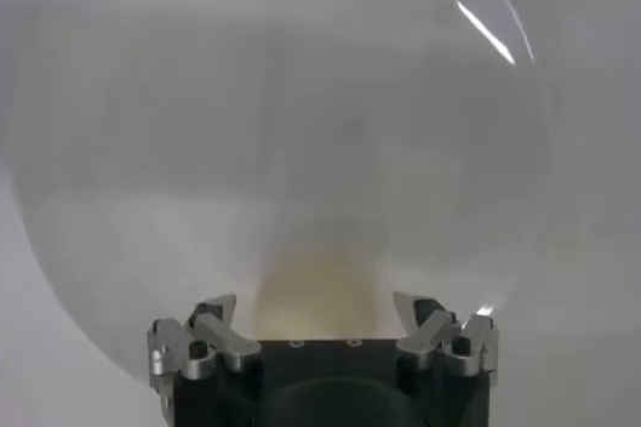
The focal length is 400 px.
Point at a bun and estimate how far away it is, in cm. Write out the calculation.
Pixel: (319, 294)
Endpoints: (257, 295), (375, 295)
Apparent span = 375 - 257 = 118 px
Physical span ≈ 7.6 cm
Depth = focal length × physical span / apparent span = 400 × 7.6 / 118 = 25.8 cm
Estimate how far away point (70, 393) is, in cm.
24.5
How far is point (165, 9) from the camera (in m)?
0.223
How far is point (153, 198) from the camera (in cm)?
23.6
